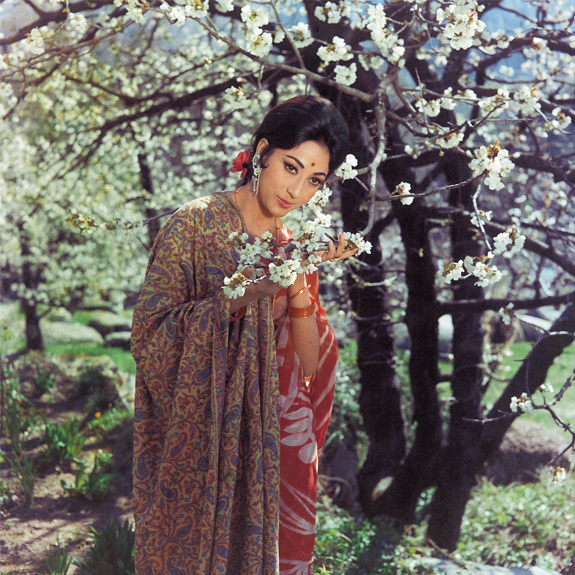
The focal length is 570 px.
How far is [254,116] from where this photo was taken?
283 inches

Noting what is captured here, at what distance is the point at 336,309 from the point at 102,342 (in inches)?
302

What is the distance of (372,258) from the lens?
4.01 meters

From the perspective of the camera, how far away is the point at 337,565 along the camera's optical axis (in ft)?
11.4

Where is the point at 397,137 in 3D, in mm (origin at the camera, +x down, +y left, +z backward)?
(-996, -728, -3750)

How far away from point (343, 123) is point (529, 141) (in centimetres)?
609

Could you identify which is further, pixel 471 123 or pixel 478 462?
pixel 478 462

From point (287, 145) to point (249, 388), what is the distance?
91 cm

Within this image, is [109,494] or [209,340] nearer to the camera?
[209,340]

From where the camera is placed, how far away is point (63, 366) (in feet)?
22.7

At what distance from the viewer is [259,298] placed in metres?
2.00

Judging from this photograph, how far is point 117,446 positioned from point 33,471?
0.86 meters

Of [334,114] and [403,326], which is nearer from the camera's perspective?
[334,114]

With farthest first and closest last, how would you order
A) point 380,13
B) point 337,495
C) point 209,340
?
point 337,495
point 380,13
point 209,340

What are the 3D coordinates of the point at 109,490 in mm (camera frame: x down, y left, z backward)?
(1508, 1322, -4215)

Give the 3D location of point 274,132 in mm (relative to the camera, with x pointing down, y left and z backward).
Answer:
(-587, 49, -2143)

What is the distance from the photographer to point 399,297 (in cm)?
636

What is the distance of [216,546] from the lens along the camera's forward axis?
6.55 ft

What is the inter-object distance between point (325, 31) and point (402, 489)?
3252 millimetres

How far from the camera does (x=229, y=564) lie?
7.02 ft

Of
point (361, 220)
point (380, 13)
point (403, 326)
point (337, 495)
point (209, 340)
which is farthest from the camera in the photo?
point (403, 326)

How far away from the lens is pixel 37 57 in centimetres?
307

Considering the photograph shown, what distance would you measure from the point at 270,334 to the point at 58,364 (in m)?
5.54
